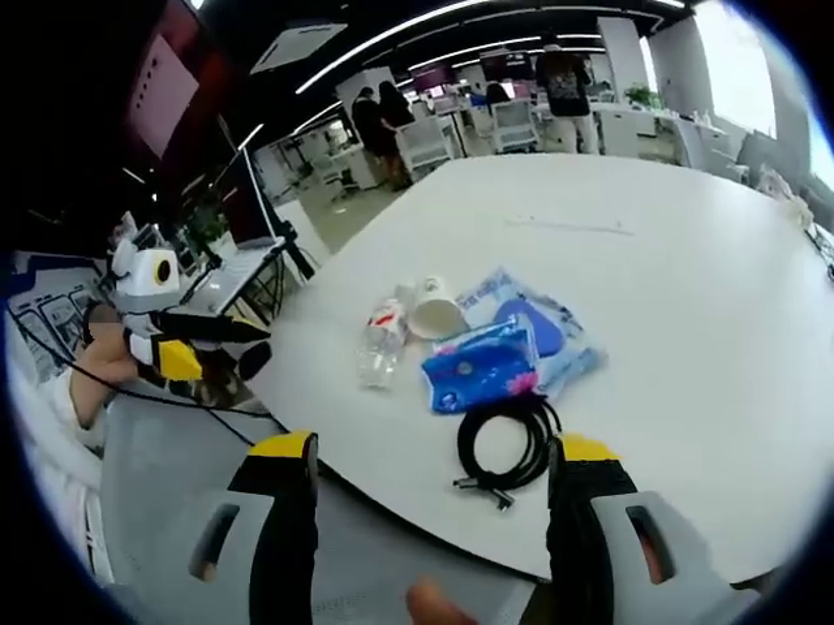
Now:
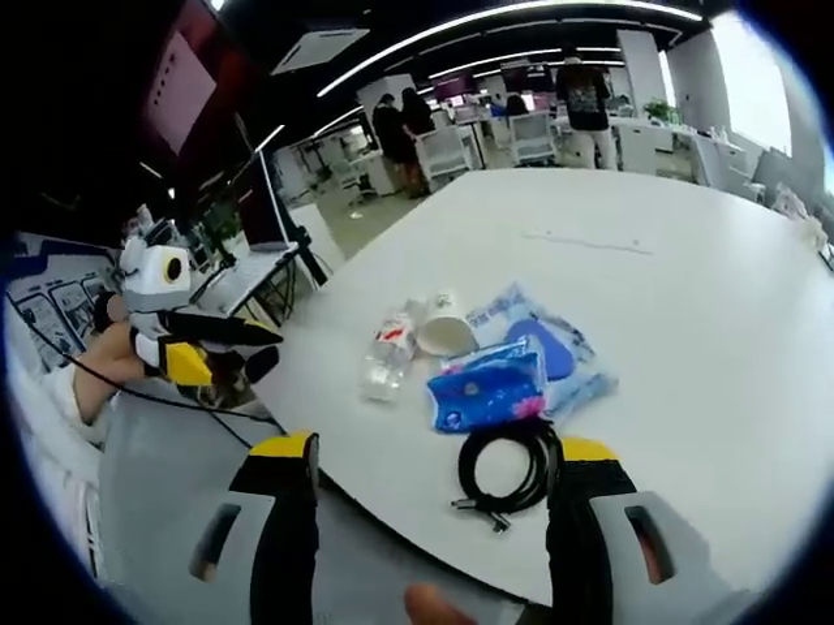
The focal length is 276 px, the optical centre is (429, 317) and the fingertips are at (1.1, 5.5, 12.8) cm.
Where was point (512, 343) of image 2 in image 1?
[502, 322]
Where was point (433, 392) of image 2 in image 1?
[427, 374]
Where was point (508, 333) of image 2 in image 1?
[498, 314]
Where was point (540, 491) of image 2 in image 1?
[540, 465]
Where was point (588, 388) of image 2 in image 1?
[579, 362]
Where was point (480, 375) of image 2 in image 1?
[472, 354]
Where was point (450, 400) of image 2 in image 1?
[444, 381]
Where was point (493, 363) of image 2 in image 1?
[485, 342]
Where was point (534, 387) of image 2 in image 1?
[526, 364]
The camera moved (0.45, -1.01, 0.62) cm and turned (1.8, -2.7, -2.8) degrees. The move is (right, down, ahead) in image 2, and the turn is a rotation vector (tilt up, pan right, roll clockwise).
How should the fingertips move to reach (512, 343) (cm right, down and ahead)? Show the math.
In image 1: (502, 322)
Lens distortion: small
Corrected for the turn = (502, 322) rotated by (-1.8, 2.7, 2.8) degrees = (516, 335)
Shift in y = 335 - 343 = -8 px, too small to triangulate
Estimated depth ≈ 34.0 cm
Right of the camera ≈ 10.6 cm
Down from the camera ≈ 3.2 cm
From the fingertips = (right, down, depth) - fingertips = (10.6, 3.2, 34.0) - (1.1, 5.5, 12.8) = (9.5, -2.3, 21.2) cm
If I closed now, would that point be between the fingertips? no
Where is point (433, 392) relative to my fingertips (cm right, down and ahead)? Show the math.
In image 1: (427, 374)
Lens distortion: small
Corrected for the turn = (427, 374) rotated by (-1.8, 2.7, 2.8) degrees = (437, 383)
Shift in y = 383 - 392 = -9 px, too small to triangulate
Estimated depth ≈ 31.8 cm
Right of the camera ≈ 0.5 cm
Down from the camera ≈ 8.8 cm
From the fingertips = (right, down, depth) - fingertips = (0.5, 8.8, 31.8) - (1.1, 5.5, 12.8) = (-0.6, 3.3, 19.0) cm
If I closed now, would that point be between the fingertips? no
